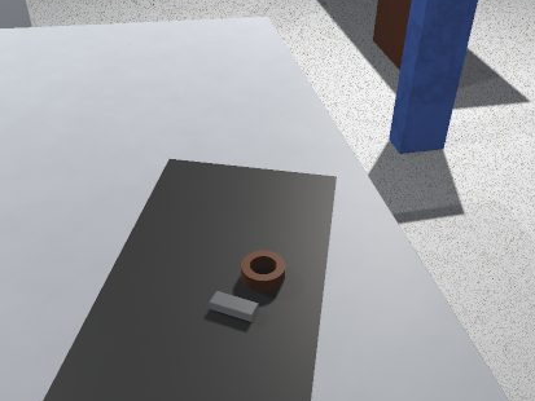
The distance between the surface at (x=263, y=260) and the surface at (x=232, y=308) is 0.086 meters.
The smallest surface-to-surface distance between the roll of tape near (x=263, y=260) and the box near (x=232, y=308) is 0.026 meters.
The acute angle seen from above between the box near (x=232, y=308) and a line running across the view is 22°.
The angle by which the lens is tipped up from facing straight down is 53°.
